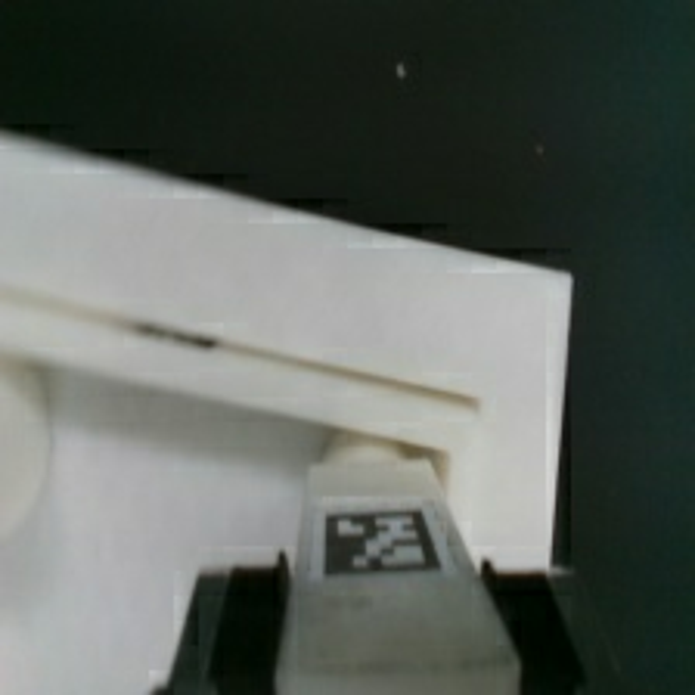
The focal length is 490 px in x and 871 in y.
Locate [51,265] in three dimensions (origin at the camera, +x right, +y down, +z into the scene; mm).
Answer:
(-76, -11, 124)

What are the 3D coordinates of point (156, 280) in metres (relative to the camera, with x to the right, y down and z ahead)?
(-0.049, -0.009, 0.123)

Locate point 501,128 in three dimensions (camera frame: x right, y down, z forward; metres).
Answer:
(0.045, -0.036, 0.148)

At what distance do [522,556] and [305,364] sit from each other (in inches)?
2.43

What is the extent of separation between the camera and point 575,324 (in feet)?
0.49

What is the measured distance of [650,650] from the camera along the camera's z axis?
0.15 metres

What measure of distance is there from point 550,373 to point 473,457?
2.3 centimetres

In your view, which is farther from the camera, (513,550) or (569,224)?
(569,224)

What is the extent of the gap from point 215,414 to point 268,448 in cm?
1.7

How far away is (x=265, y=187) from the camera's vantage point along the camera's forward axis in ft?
0.49

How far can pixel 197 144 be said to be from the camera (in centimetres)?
14.9

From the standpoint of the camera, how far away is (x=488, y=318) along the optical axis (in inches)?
4.82

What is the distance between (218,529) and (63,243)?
6.3cm

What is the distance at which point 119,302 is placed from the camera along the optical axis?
12.4 cm

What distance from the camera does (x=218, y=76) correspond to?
148mm

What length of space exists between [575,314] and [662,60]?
1.93 inches

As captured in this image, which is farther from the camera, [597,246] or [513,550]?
[597,246]

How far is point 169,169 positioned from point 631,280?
14.1 cm

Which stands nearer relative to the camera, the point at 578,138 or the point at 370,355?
the point at 370,355

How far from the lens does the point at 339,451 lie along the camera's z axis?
0.437 feet

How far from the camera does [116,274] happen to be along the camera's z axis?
0.12 m
